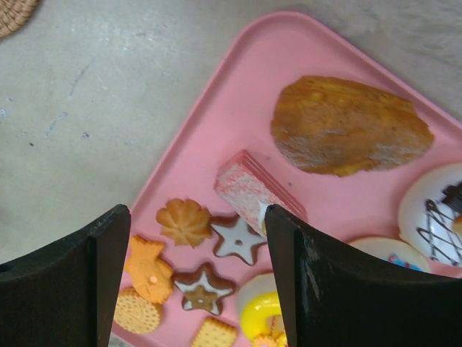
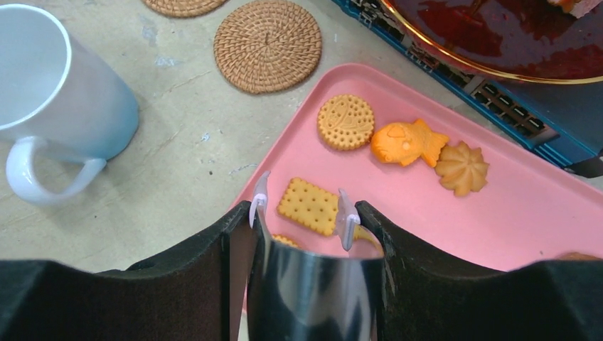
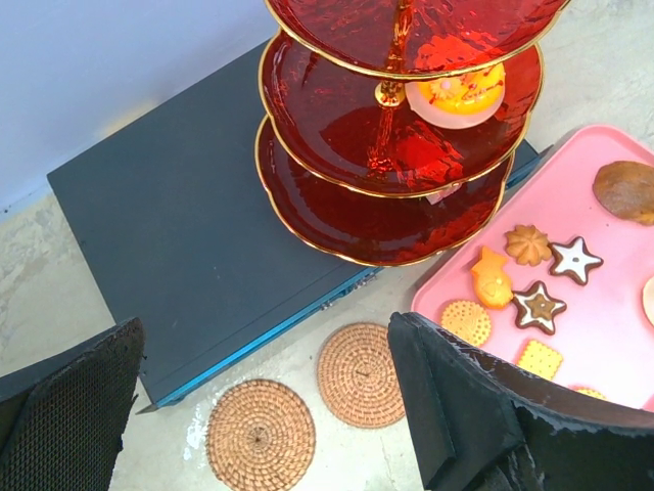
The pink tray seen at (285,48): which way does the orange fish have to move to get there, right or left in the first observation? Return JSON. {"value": "right"}
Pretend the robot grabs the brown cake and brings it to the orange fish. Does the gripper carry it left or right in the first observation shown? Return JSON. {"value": "left"}
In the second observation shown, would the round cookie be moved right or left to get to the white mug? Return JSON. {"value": "left"}
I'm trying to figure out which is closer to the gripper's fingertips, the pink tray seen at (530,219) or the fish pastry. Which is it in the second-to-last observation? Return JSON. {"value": "fish pastry"}
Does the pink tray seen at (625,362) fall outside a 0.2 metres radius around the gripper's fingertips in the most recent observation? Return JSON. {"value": true}
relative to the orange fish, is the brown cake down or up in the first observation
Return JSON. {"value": "up"}
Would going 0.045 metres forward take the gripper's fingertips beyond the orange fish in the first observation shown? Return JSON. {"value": true}
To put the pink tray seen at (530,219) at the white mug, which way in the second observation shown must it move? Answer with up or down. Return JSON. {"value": "up"}
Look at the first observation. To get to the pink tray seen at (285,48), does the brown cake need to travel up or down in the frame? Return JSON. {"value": "up"}
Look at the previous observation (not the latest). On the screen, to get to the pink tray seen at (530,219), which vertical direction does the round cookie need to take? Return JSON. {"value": "down"}
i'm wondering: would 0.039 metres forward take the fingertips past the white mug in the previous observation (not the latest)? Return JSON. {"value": false}
